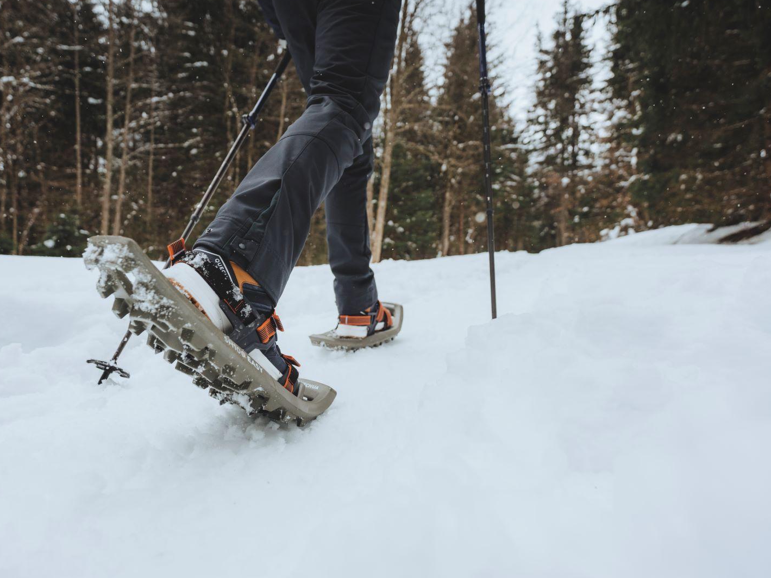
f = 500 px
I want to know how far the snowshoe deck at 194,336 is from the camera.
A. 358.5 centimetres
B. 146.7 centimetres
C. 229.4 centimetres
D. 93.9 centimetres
D
